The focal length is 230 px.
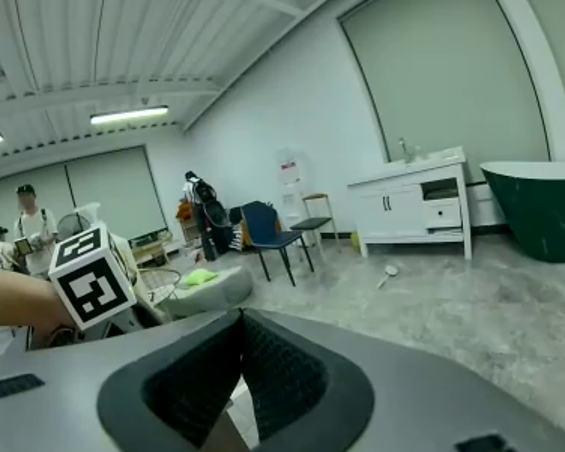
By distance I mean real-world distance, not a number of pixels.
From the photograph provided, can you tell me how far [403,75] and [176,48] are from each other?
2625mm

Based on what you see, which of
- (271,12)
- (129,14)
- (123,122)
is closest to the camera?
(129,14)

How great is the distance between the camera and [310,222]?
8.277 ft

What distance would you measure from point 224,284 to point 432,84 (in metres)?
2.702

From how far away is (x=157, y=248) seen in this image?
380.8 cm

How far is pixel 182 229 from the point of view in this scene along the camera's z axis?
4.454 metres

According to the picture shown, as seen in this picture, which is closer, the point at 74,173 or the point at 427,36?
the point at 427,36

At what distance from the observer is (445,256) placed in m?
1.805

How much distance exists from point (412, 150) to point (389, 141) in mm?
261

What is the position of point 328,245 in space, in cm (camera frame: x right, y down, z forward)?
(58.7, 25.2, 293.1)

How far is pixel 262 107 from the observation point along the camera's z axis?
122.48 inches

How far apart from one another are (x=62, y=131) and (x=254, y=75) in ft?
11.360

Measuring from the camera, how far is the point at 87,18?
3.446 feet

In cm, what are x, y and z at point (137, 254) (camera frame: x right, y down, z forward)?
(-261.3, 57.7, 362.2)

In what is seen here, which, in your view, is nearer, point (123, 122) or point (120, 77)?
point (120, 77)

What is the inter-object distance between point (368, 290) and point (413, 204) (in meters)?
0.796

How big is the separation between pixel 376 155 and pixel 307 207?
3.268 ft

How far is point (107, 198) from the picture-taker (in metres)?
3.542

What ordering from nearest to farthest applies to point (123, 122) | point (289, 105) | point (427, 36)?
point (427, 36) < point (289, 105) < point (123, 122)

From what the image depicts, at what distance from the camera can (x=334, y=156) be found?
270.7 cm

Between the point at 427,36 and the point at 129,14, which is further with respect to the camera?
the point at 427,36

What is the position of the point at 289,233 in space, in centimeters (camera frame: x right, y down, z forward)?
(7.1, 7.9, 236.8)

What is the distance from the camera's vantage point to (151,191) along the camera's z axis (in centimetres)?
412.4
